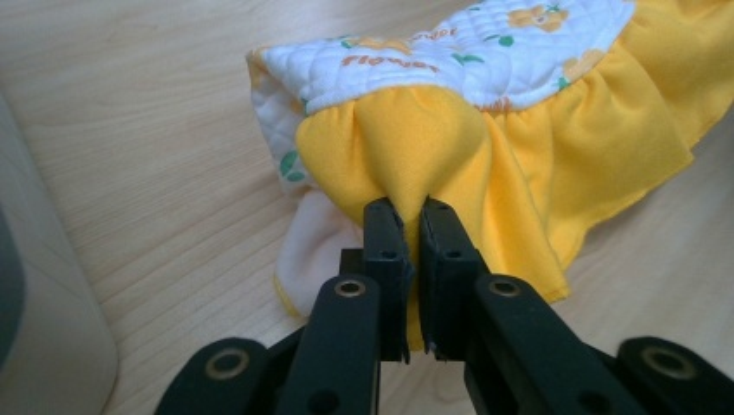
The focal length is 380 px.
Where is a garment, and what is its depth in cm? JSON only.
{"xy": [527, 114], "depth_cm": 15.2}
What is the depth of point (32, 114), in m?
0.205
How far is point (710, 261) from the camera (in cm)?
21.1
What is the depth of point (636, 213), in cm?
22.3
